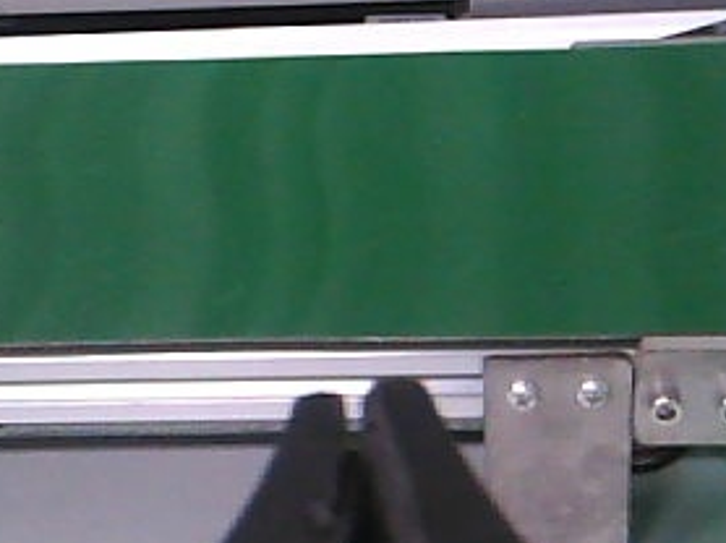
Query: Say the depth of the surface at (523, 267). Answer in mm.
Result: 316
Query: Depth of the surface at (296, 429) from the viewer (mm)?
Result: 105
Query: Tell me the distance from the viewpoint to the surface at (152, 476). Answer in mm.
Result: 367
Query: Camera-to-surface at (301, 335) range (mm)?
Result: 300
